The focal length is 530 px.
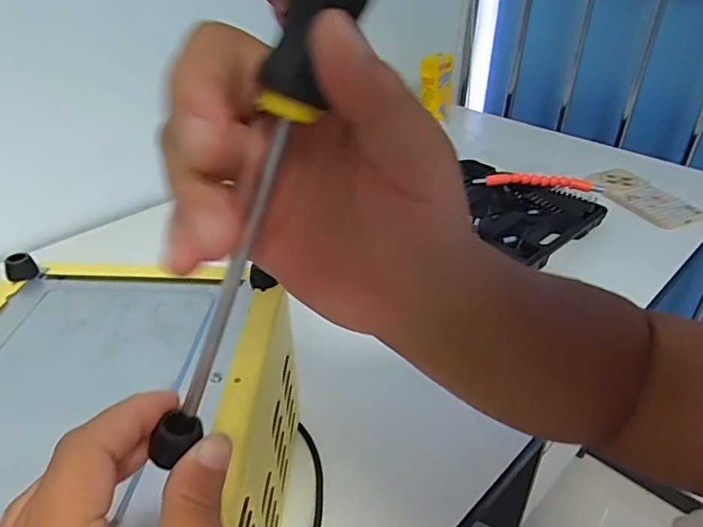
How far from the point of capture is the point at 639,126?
41.55 inches

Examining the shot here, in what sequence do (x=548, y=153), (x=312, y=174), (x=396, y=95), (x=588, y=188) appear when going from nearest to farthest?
(x=396, y=95) < (x=312, y=174) < (x=588, y=188) < (x=548, y=153)

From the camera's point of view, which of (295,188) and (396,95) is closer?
(396,95)

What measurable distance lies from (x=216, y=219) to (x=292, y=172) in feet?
0.15

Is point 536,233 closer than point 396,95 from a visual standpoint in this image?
No

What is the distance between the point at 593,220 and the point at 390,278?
0.61 meters

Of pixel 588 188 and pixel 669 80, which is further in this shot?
pixel 669 80

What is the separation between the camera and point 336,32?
124 millimetres

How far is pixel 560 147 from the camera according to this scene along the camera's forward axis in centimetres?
104.0

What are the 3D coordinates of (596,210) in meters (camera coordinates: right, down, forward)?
(0.330, -0.071, 0.714)

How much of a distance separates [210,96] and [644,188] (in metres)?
0.84

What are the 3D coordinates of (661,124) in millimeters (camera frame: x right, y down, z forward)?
(609, -273, 1043)

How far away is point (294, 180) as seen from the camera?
172 mm

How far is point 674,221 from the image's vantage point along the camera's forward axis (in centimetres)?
75.1

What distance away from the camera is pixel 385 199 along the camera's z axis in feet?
0.51

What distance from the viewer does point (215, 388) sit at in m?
0.28

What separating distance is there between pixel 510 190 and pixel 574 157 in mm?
319

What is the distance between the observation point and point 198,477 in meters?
0.18

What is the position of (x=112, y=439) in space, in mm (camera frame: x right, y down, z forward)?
(-74, 54, 164)

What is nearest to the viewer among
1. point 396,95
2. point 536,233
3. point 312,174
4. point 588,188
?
point 396,95

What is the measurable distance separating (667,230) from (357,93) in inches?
29.81

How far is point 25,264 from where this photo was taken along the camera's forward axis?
0.36 meters

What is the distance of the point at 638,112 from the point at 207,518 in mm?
1111
